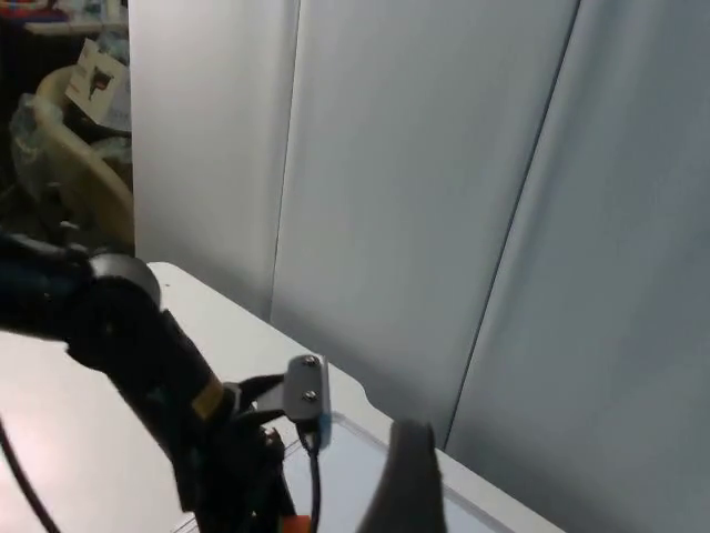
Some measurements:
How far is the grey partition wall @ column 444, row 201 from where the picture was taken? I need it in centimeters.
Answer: 90.1
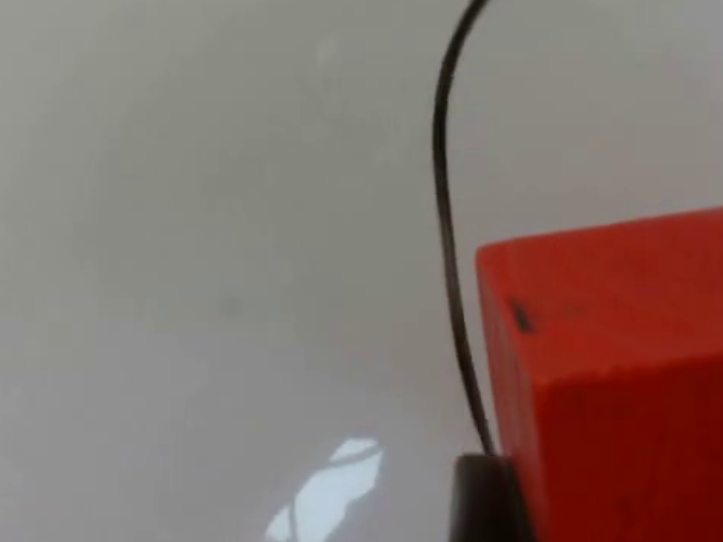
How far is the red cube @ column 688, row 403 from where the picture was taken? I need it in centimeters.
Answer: 8.7
